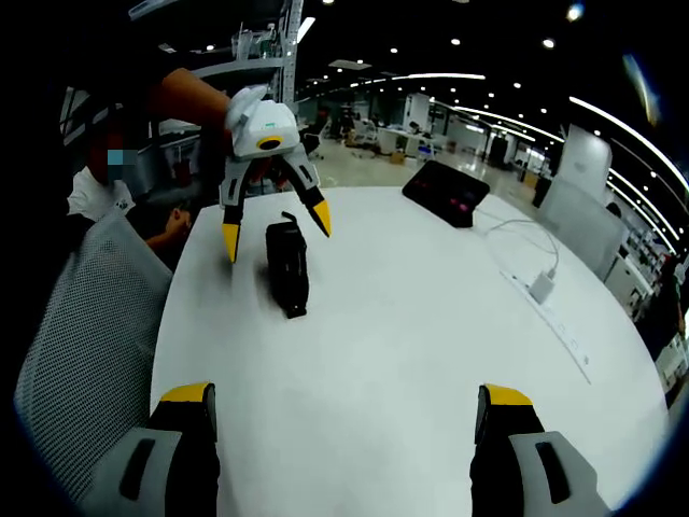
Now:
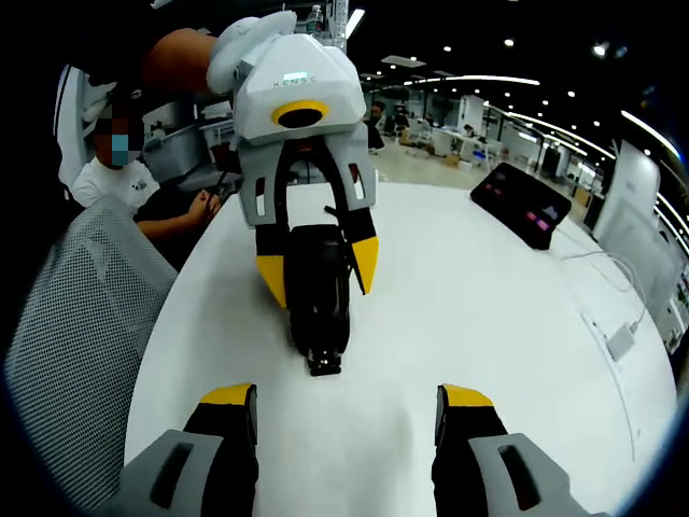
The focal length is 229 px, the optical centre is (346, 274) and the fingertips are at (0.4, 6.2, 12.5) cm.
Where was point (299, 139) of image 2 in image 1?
[264, 157]
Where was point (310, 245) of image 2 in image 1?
[276, 233]
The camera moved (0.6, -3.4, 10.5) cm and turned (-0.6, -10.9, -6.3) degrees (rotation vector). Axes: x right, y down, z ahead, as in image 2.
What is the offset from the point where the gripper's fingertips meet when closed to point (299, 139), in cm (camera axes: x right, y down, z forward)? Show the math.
Match in image 1: (264, 157)
Lens distortion: too large to triangulate
Depth ≈ 15.0 cm
Right of the camera ≈ -3.6 cm
Down from the camera ≈ -10.4 cm
Offset = (right, down, depth) - fingertips = (-3.6, -10.4, 15.0) - (0.4, 6.2, 12.5) = (-4.0, -16.6, 2.5) cm
Between the fingers? no
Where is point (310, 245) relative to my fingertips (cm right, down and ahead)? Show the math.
Match in image 1: (276, 233)
Lens distortion: too large to triangulate
Depth ≈ 15.1 cm
Right of the camera = (x - centre x) * depth / focal length = (310 - 346) * 15.1 / 229 = -2.4 cm
Down from the camera = (y - centre y) * depth / focal length = (245 - 274) * 15.1 / 229 = -1.9 cm
Offset = (right, down, depth) - fingertips = (-2.4, -1.9, 15.1) - (0.4, 6.2, 12.5) = (-2.8, -8.1, 2.6) cm
Between the fingers? no
